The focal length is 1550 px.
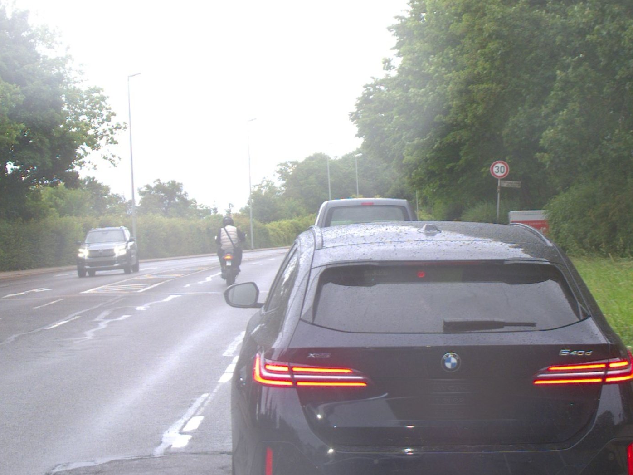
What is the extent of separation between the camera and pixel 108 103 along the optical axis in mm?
71853

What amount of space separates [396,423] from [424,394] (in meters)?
0.16

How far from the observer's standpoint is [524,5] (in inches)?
1263

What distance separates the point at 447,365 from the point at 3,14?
6291 cm

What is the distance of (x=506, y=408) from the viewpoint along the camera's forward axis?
6148 mm

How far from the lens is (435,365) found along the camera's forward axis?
615 cm

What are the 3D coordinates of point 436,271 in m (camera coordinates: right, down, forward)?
(0.47, 0.13, 6.17)

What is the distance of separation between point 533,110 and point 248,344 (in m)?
24.6

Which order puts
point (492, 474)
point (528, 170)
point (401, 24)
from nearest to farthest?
point (492, 474)
point (528, 170)
point (401, 24)

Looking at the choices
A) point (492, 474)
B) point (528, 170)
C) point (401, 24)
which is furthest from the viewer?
point (401, 24)

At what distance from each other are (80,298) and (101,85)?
4110 centimetres

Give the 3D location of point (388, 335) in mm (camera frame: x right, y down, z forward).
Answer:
(286, 385, 6212)

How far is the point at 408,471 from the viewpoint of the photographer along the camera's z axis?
20.0 ft

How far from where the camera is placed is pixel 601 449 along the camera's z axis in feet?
20.3

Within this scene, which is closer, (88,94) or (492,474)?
(492,474)

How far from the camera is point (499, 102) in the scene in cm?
3326

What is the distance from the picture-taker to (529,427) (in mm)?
6126

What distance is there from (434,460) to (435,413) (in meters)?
0.19

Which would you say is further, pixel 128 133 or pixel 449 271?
pixel 128 133

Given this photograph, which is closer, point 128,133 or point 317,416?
point 317,416

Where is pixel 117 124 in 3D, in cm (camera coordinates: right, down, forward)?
(-932, -528, 7248)

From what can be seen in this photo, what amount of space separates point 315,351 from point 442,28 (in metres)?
49.2

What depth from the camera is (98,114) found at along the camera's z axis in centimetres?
7205
